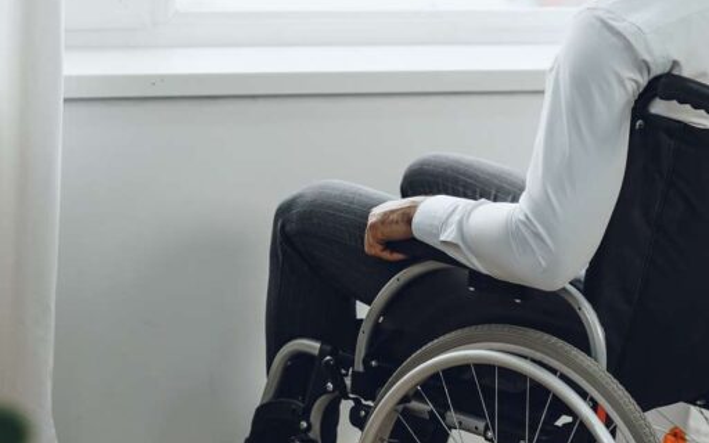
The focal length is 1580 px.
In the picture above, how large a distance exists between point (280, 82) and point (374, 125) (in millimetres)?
181

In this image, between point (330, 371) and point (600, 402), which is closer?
point (600, 402)

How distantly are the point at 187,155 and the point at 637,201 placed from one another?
0.94 m

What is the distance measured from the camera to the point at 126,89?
2418mm

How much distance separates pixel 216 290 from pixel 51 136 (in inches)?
17.3

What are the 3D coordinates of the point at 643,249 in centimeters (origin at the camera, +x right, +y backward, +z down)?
(32, -177, 3)

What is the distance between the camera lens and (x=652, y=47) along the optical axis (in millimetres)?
1728

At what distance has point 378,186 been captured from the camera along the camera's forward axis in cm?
260

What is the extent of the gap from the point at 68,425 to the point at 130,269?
0.27m

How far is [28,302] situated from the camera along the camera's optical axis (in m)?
2.28

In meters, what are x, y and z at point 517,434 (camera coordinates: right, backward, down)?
(0.19, -1.85, 0.25)

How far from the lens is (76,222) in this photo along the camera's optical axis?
8.06 ft

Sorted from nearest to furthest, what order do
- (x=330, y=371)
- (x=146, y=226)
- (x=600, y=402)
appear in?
(x=600, y=402) → (x=330, y=371) → (x=146, y=226)

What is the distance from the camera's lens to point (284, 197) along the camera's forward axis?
254 centimetres

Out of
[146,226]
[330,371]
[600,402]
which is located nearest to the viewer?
[600,402]

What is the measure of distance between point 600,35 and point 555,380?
1.24ft

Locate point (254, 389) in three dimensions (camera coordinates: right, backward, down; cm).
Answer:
(-16, -260, 27)

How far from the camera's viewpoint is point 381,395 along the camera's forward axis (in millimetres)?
1879

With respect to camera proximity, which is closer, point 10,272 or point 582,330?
point 582,330

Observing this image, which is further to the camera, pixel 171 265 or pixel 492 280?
pixel 171 265

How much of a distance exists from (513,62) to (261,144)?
48 cm

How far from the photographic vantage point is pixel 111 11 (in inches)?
103

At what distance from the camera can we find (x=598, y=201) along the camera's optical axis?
1.74 meters
